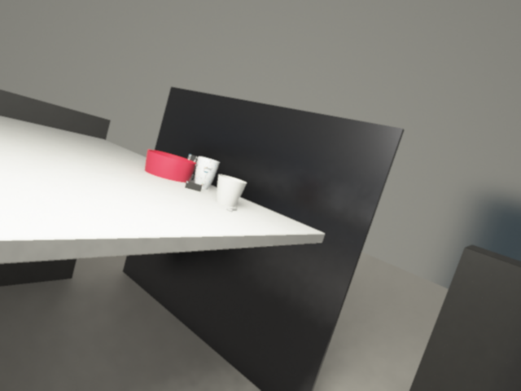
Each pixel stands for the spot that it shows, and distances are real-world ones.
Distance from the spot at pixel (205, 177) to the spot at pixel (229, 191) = 20.6 cm
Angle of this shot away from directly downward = 83°
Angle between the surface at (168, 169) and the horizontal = 84°
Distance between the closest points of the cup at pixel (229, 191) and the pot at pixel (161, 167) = 18.6 cm
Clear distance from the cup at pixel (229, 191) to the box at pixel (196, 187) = 8.5 cm
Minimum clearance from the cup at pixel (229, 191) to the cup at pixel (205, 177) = 12.7 cm
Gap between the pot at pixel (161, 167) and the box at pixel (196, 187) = 6.2 cm
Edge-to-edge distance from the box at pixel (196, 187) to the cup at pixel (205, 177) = 4.0 cm
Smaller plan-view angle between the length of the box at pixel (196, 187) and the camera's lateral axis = 13°
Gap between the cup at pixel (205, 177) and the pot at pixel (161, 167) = 1.4 cm
